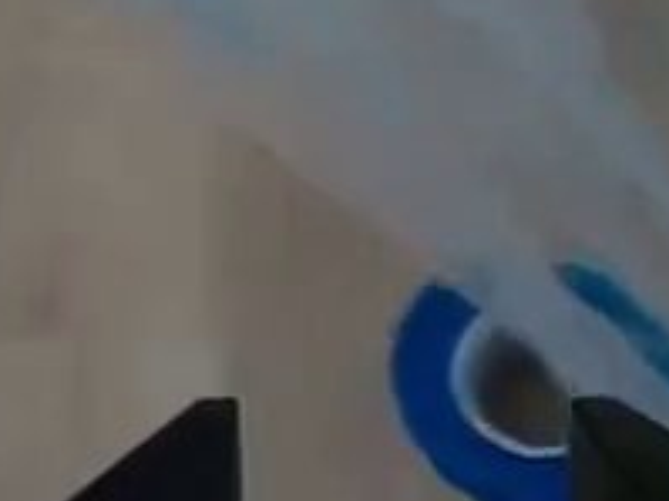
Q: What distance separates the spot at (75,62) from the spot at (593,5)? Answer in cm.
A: 13.7 centimetres
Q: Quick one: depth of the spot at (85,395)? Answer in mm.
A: 276 millimetres
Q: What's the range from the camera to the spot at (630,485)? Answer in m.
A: 0.083 metres
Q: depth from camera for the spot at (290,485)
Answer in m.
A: 0.259 metres
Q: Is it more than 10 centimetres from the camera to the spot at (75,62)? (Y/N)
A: Y
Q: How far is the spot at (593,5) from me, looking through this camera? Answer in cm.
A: 26.4 centimetres
